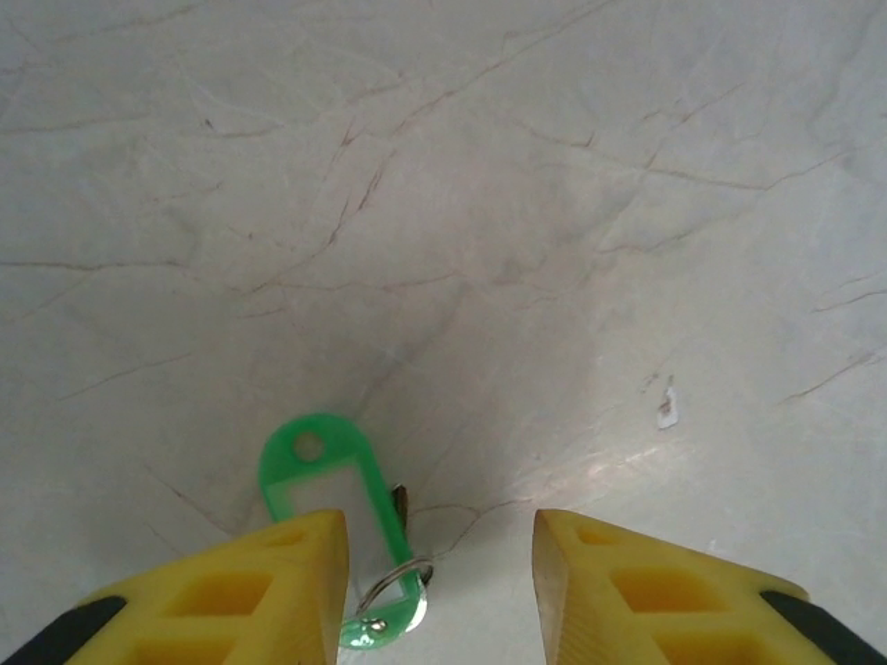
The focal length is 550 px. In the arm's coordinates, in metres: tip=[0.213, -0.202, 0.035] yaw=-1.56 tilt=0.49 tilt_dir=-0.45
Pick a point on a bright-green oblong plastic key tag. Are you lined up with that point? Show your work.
Bright-green oblong plastic key tag: pixel (319, 463)
Going straight down, the gripper lands at: (418, 505)
Offset right in the image ≈ -0.020 m
Offset up in the image ≈ 0.010 m
Image right, in the arm's axes = (cos(yaw), sin(yaw)) = (cos(-1.56), sin(-1.56)) = (0.011, -1.000)
Image up, in the arm's axes = (-sin(yaw), cos(yaw)) = (1.000, 0.011)
Move = offset right * image right + offset up * image up = -0.020 * (0.011, -1.000) + 0.010 * (1.000, 0.011) = (0.010, 0.020) m
Goal = tip + move = (0.213, -0.202) + (0.010, 0.020) = (0.223, -0.182) m
Distance to move = sqrt(0.010^2 + 0.020^2) = 0.022 m
Lined up (within 0.02 m)? 0.022 >= 0.02, so no
